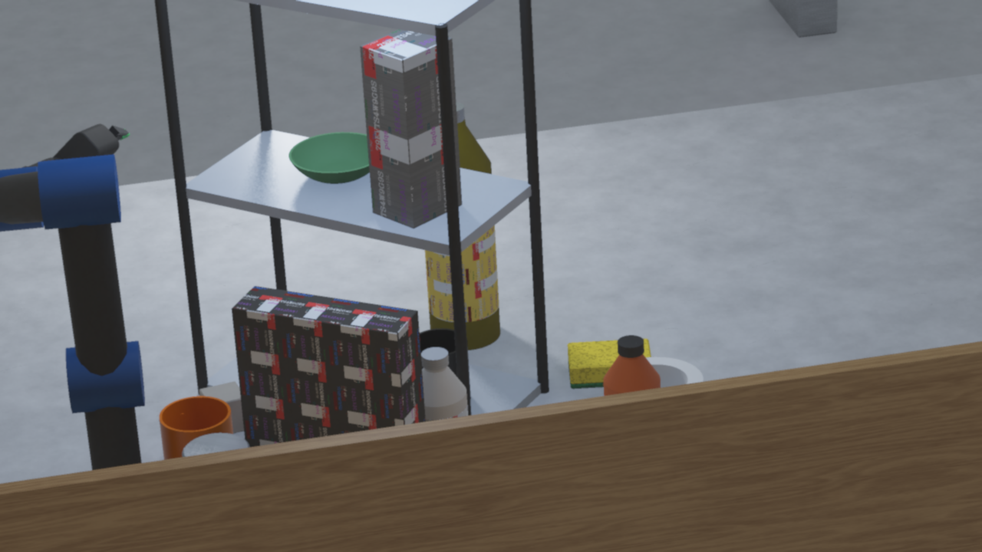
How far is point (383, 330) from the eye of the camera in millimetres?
3010

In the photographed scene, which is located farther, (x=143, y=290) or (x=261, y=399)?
(x=143, y=290)

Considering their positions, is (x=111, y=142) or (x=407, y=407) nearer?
(x=407, y=407)

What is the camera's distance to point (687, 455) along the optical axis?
9.006 feet

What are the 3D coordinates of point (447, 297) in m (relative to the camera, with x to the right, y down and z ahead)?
(-0.053, 0.027, 3.504)

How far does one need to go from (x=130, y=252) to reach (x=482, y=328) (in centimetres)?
56.8

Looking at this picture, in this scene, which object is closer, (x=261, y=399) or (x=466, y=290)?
(x=261, y=399)

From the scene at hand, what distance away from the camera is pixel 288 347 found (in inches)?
120.78

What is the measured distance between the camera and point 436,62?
3161 mm

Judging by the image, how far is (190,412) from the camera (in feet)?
10.651

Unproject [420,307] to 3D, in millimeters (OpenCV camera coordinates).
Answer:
(-90, 41, 3641)

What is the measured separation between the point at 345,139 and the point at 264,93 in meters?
0.134

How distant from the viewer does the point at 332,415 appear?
3086 millimetres

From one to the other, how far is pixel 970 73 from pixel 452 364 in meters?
2.784

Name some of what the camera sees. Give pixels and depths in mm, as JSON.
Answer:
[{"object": "bowl", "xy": [332, 157], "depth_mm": 3382}]

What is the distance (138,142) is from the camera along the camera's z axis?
5779 millimetres

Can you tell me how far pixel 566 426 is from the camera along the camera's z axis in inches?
106.43

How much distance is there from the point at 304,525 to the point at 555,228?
1.201 meters
